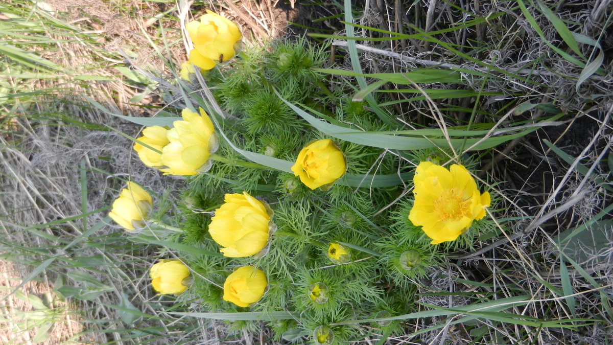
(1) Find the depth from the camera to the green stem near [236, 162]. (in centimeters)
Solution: 38.6 centimeters
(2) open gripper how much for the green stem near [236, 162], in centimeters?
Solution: 0.4 centimeters
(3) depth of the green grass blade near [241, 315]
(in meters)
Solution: 0.411 meters
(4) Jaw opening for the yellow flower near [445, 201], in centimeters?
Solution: 5.2 centimeters
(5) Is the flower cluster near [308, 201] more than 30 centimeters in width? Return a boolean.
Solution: False
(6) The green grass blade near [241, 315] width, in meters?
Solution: 0.006 meters
